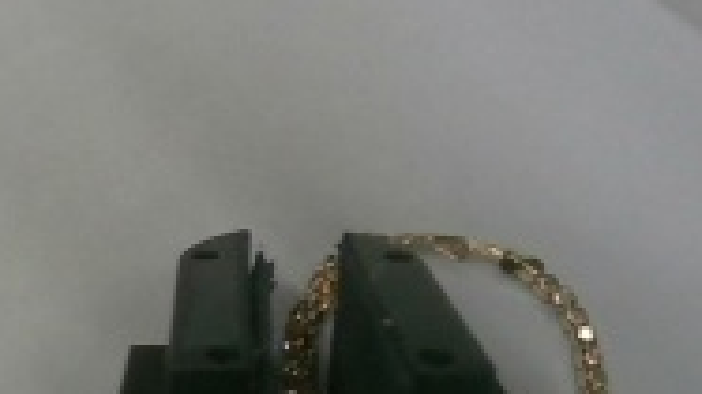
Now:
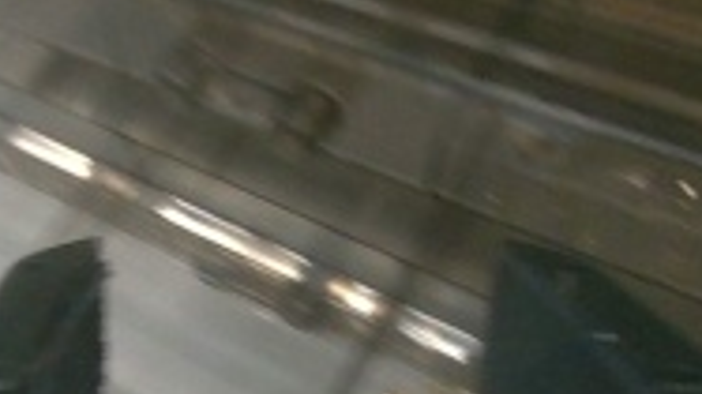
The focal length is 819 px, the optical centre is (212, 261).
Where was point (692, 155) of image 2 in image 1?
moved
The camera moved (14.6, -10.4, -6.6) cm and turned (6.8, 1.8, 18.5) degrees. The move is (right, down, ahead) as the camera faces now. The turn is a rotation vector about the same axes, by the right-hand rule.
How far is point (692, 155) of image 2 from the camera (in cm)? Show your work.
Same point in image 1: it moved, so can't triangulate
Depth ≈ 11.5 cm
